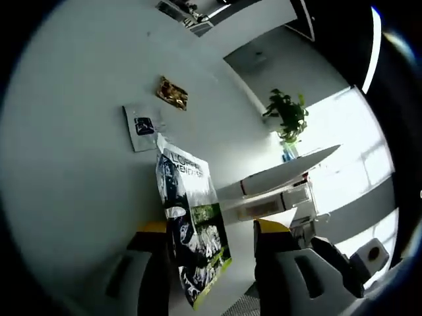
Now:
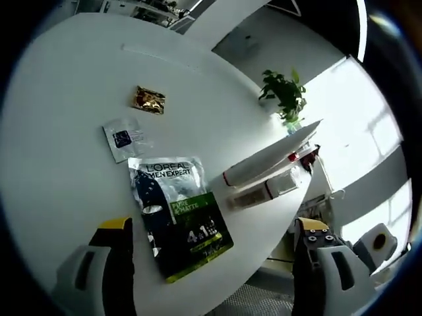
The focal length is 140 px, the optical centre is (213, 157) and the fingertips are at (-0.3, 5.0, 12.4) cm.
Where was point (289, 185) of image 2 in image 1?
[302, 199]
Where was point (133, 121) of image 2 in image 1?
[157, 111]
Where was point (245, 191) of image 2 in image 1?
[258, 202]
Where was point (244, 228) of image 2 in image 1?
[247, 239]
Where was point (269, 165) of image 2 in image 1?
[287, 178]
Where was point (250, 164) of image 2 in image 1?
[269, 176]
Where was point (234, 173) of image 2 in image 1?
[252, 182]
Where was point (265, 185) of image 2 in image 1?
[280, 197]
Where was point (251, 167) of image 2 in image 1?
[270, 179]
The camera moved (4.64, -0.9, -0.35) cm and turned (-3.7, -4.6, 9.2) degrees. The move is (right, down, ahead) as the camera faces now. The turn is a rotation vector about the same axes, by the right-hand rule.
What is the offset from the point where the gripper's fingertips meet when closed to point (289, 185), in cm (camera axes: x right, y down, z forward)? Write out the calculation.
Same point in image 1: (302, 199)
Lens distortion: too large to triangulate
Estimated depth ≈ 16.5 cm
Right of the camera ≈ 10.1 cm
Down from the camera ≈ 3.8 cm
From the fingertips = (right, down, depth) - fingertips = (10.1, 3.8, 16.5) - (-0.3, 5.0, 12.4) = (10.4, -1.2, 4.1) cm
Would closing now pinch that exact spot? no
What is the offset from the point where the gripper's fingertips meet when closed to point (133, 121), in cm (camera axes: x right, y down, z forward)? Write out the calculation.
Same point in image 1: (157, 111)
Lens distortion: too large to triangulate
Estimated depth ≈ 18.4 cm
Right of the camera ≈ -12.2 cm
Down from the camera ≈ -5.5 cm
From the fingertips = (right, down, depth) - fingertips = (-12.2, -5.5, 18.4) - (-0.3, 5.0, 12.4) = (-11.9, -10.5, 6.0) cm
Would closing now pinch that exact spot? no
